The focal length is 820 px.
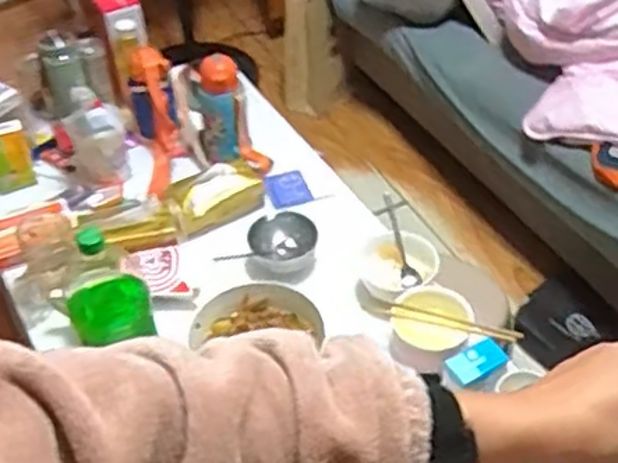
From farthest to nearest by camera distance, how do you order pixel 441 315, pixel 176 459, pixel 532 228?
pixel 532 228
pixel 441 315
pixel 176 459

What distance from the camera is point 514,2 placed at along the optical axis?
169.2cm

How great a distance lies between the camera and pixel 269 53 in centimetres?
268.3

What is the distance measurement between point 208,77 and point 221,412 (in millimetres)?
1207

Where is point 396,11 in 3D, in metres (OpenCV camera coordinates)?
(0.213, -0.532, 1.975)

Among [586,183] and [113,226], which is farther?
[586,183]

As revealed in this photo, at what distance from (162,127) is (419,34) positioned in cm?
71.3

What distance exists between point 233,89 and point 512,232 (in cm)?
86.1

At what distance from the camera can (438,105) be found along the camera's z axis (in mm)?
2001

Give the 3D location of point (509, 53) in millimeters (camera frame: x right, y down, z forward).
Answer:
(451, -400, 1812)

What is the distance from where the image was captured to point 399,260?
1347 millimetres

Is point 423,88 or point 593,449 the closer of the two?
point 593,449

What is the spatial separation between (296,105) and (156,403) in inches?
84.72

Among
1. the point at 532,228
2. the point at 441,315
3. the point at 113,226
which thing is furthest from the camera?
the point at 532,228

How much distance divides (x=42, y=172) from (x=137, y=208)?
0.954 ft

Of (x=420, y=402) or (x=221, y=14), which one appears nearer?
(x=420, y=402)

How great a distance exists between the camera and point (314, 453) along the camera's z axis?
341 mm

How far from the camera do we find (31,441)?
0.976 ft

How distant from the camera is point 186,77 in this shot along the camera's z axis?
1.60 metres

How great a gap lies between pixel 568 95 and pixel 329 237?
2.009 feet

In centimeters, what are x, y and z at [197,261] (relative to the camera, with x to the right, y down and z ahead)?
(-18.9, 5.1, 141.8)

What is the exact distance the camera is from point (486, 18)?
1825 mm

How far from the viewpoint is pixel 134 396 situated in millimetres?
327
